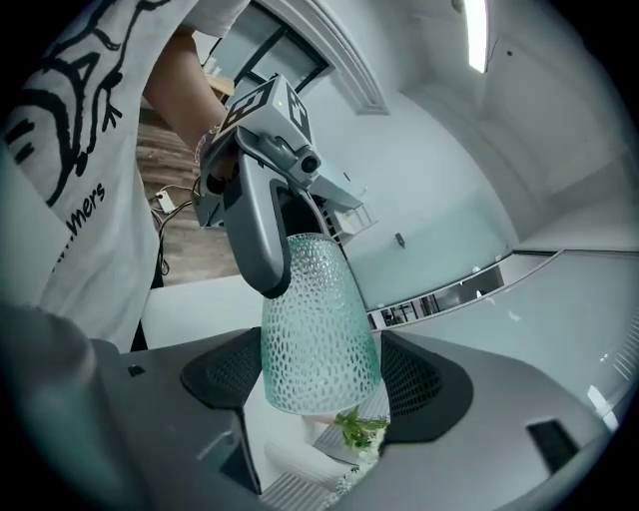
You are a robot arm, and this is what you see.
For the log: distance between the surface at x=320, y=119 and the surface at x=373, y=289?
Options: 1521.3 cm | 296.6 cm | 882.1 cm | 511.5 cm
296.6 cm
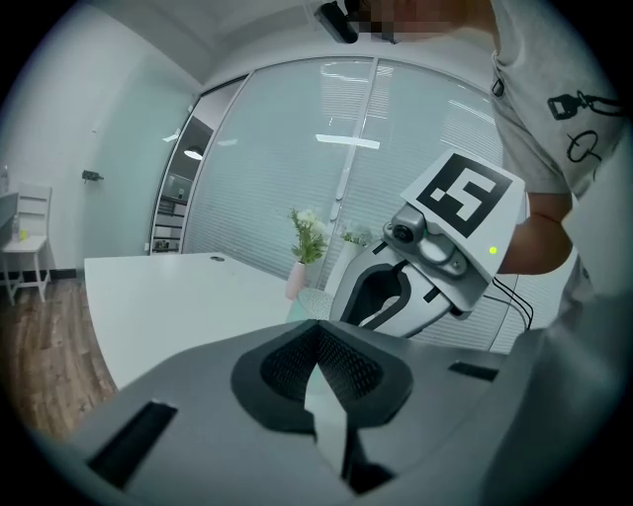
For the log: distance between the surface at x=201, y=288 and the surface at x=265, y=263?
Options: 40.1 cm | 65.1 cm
40.1 cm
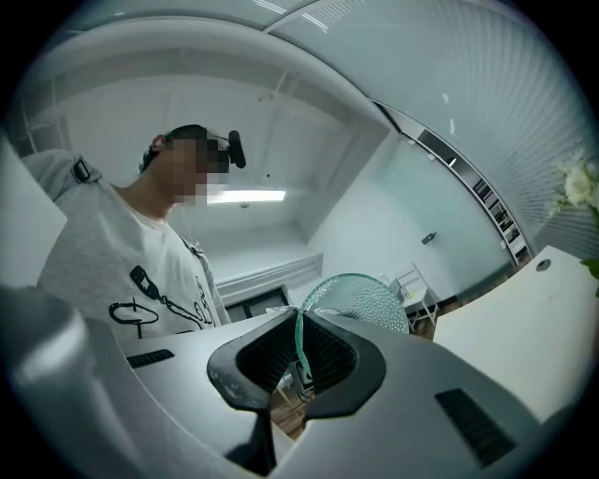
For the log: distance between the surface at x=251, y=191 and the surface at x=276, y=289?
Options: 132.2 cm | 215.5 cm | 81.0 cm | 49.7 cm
215.5 cm
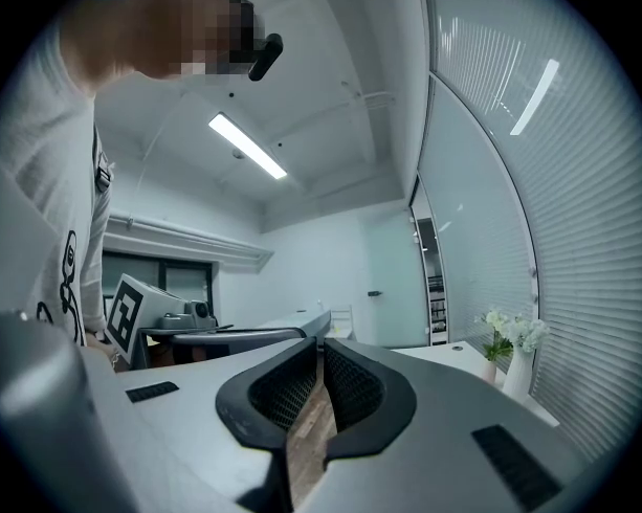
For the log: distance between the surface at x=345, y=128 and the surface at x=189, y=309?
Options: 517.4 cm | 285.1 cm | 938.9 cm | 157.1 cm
285.1 cm
